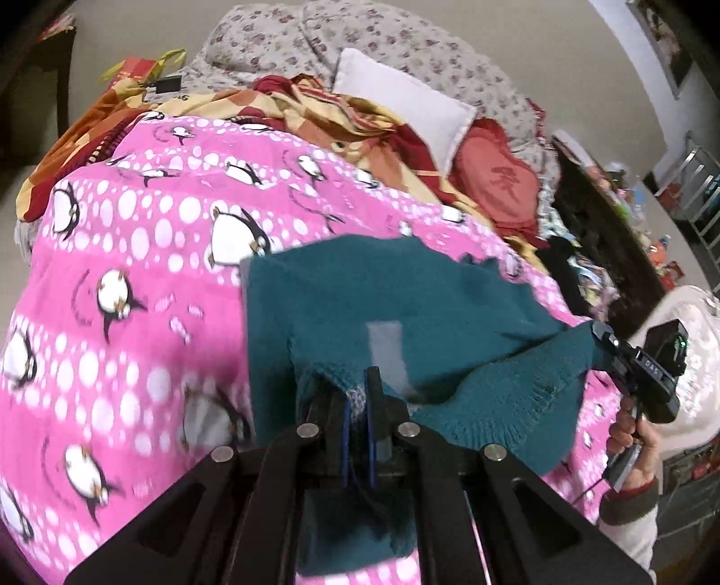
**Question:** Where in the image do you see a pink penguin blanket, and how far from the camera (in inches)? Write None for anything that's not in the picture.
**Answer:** x=134, y=279, 6.4 inches

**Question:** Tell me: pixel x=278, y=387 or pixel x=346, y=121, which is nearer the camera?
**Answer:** pixel x=278, y=387

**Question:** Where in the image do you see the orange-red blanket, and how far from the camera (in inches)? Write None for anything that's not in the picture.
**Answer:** x=293, y=107, 17.6 inches

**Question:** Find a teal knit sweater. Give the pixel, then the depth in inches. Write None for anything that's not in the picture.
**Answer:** x=405, y=293, 9.1 inches

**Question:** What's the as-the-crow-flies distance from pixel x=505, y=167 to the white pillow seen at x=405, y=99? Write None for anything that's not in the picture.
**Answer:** 15.0 inches

